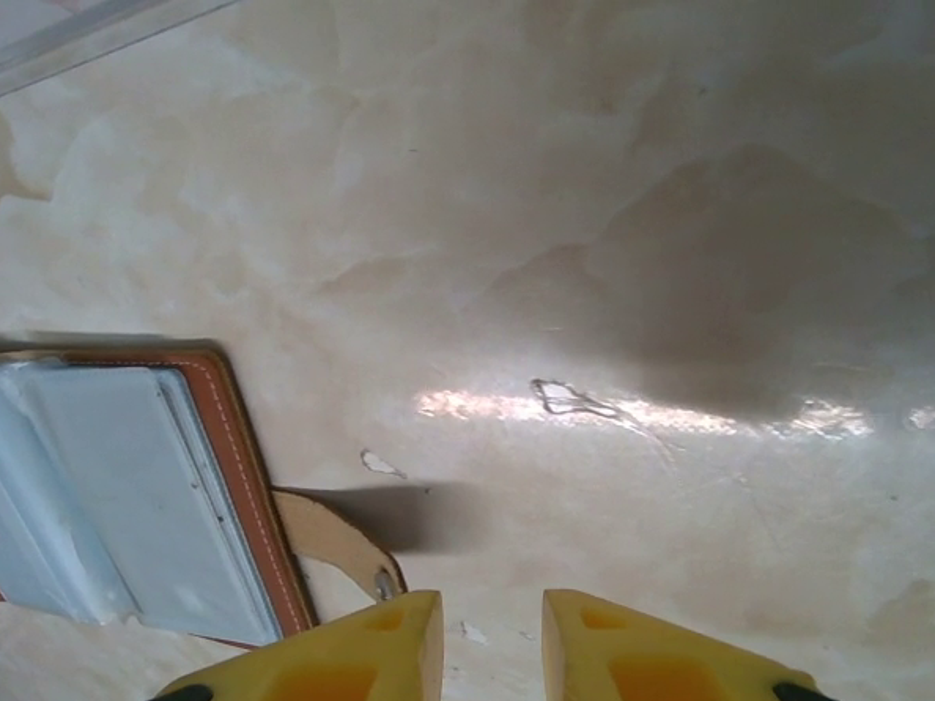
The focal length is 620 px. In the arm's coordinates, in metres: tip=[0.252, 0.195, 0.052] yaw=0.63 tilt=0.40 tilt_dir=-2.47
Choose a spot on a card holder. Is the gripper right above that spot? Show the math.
Card holder: pixel (128, 504)
Going straight down, the gripper lands at: (574, 466)
Offset right in the image ≈ -0.126 m
Offset up in the image ≈ -0.037 m
Image right, in the arm's axes = (cos(yaw), sin(yaw)) = (cos(0.63), sin(0.63)) = (0.808, 0.589)
Image up, in the arm's axes = (-sin(yaw), cos(yaw)) = (-0.589, 0.808)
Move = offset right × image right + offset up × image up = -0.126 × (0.808, 0.589) + (-0.037) × (-0.589, 0.808) = (-0.080, -0.104) m
Target = tip + move = (0.252, 0.195) + (-0.080, -0.104) = (0.172, 0.091) m
Length of the move = √((-0.080)² + (-0.104)²) = 0.131 m
Lined up (within 0.02 m)? 0.131 ≥ 0.02, so no
